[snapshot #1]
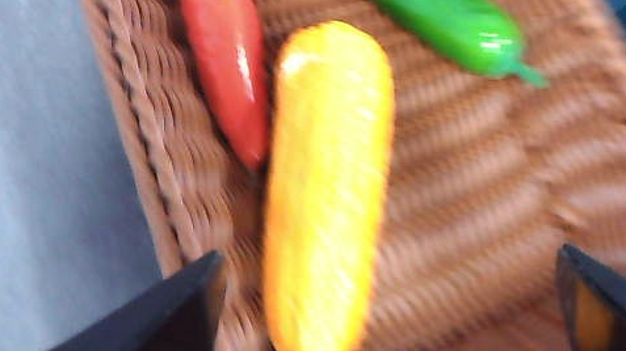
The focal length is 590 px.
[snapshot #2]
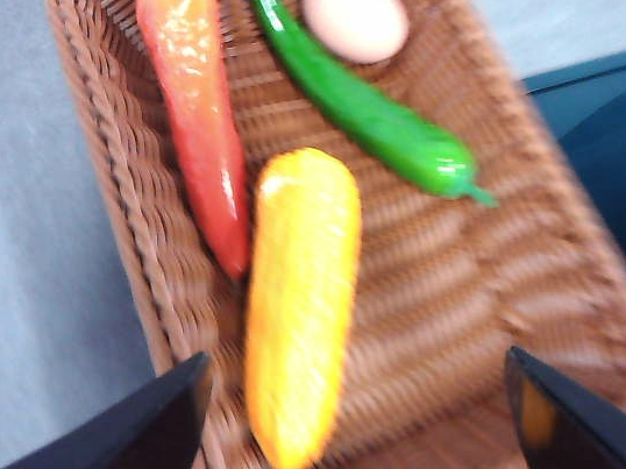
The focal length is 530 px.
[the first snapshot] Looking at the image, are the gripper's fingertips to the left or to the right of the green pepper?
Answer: left
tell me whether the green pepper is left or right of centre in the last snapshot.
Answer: right
